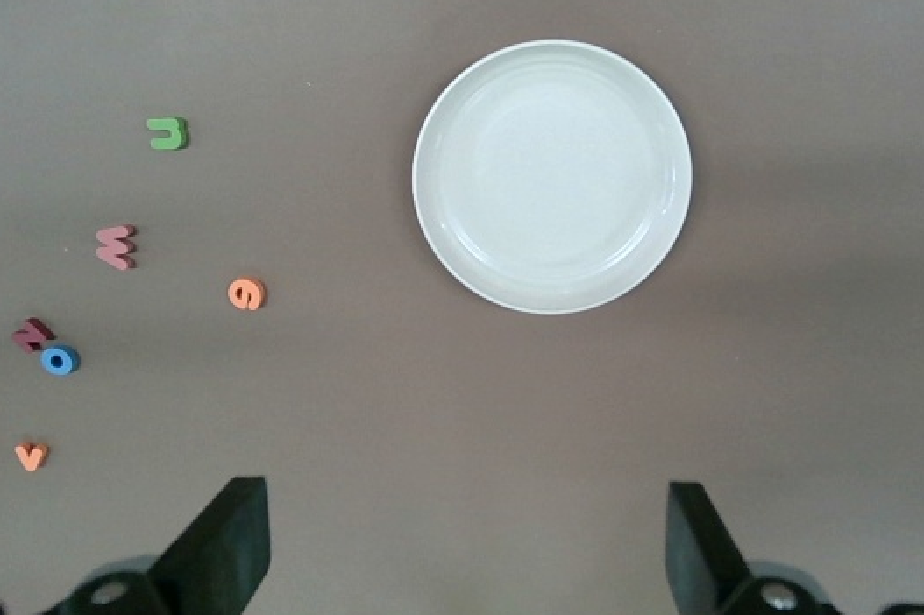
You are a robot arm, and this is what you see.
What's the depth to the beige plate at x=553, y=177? about 50.1 centimeters
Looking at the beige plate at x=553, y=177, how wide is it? about 19.9 centimeters
